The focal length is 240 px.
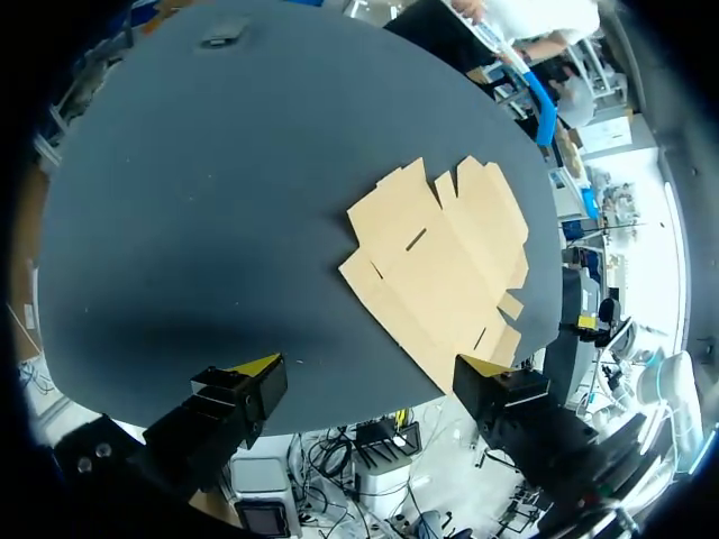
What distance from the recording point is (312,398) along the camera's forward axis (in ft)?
0.698

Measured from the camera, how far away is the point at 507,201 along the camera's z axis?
412 mm

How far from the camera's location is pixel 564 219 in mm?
1649

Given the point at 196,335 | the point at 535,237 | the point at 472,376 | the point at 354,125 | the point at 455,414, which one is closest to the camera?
the point at 472,376

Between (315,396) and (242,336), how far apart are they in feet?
0.311

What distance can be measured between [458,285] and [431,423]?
4.482 ft

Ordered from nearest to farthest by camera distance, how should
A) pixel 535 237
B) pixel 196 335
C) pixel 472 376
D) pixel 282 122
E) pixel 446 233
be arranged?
pixel 472 376 → pixel 196 335 → pixel 282 122 → pixel 446 233 → pixel 535 237

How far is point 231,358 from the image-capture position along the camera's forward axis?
7.03 inches

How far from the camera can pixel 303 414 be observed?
207 mm

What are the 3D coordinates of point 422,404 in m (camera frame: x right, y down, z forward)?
(0.319, 0.764, 1.245)

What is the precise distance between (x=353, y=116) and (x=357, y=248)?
0.576ft

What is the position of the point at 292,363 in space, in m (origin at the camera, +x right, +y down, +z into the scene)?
(-0.073, 0.082, 0.206)

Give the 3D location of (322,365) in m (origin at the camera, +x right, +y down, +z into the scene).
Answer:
(-0.046, 0.088, 0.220)

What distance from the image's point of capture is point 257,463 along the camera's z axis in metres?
0.673

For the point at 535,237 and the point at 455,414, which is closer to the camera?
the point at 535,237

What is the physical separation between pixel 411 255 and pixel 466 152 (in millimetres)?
247

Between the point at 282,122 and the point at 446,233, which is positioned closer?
the point at 282,122

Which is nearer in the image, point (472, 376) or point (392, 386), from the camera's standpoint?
point (472, 376)

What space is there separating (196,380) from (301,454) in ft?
3.444

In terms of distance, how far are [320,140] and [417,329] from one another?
0.248 metres

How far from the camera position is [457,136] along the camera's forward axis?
1.149 ft

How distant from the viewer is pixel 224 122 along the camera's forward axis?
6.89 inches

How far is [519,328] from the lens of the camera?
417 mm
